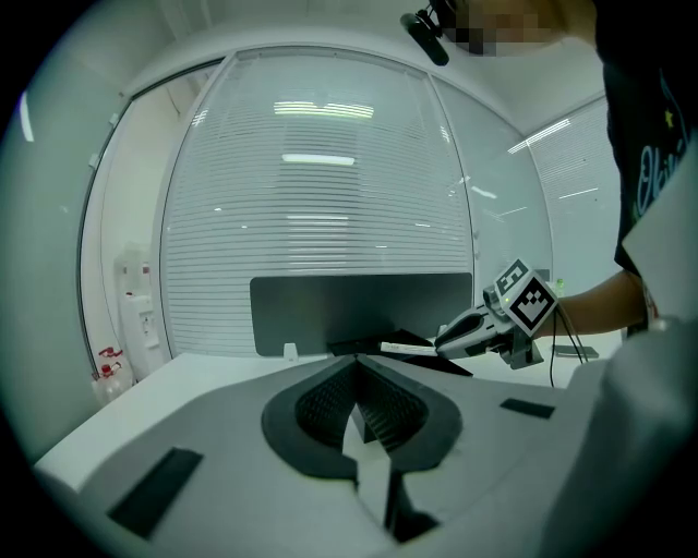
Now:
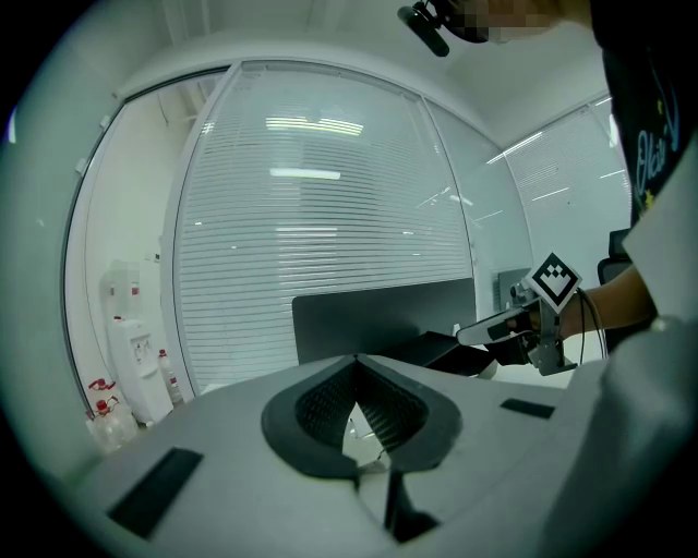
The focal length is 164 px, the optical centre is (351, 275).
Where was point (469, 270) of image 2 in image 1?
[470, 264]
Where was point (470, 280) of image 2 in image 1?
[467, 275]
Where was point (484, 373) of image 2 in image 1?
hidden
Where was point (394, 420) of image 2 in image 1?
on the gripper
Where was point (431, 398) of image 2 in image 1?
on the gripper
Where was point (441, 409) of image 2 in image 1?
on the gripper
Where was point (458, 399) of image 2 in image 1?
on the gripper
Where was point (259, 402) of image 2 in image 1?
on the gripper
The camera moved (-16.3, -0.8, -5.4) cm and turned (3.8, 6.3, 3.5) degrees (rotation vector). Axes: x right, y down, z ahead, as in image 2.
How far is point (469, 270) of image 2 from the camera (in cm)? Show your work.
In image 1: (470, 264)
Lens distortion: too large to triangulate
Estimated depth ≈ 74.0 cm
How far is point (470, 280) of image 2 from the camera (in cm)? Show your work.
In image 1: (467, 275)
Lens distortion: too large to triangulate
Estimated depth ≈ 68.8 cm
